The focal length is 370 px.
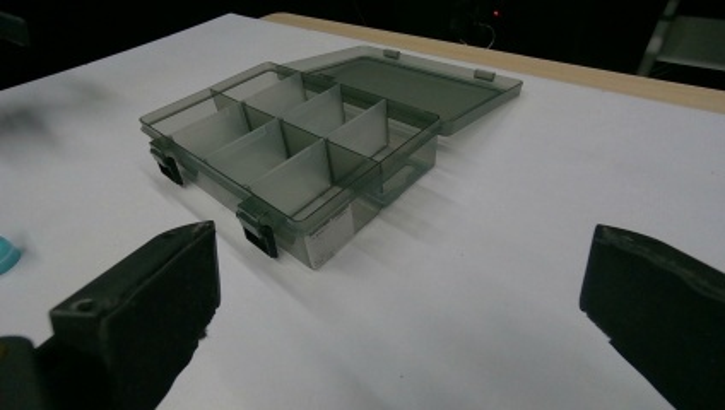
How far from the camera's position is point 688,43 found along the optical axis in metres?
1.197

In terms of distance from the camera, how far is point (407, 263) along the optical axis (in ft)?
0.702

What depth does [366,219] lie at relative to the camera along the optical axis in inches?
9.27

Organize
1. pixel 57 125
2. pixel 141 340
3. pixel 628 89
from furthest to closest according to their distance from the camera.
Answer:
pixel 57 125, pixel 628 89, pixel 141 340

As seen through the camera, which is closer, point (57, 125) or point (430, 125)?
point (430, 125)

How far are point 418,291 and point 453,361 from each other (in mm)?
42

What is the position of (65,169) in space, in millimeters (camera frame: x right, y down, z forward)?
(-262, -31, 326)

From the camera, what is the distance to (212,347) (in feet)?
0.612

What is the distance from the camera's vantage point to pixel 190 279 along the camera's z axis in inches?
2.95

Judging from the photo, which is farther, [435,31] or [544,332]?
[435,31]

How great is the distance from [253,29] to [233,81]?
299 mm

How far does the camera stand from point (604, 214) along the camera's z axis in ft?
0.743

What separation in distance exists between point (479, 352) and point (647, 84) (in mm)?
316

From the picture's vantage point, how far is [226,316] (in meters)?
0.199

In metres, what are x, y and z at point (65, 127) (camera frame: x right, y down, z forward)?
(-0.313, -0.082, 0.390)

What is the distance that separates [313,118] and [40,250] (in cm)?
21.3

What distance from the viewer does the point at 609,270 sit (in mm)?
75

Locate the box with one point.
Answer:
(300, 146)
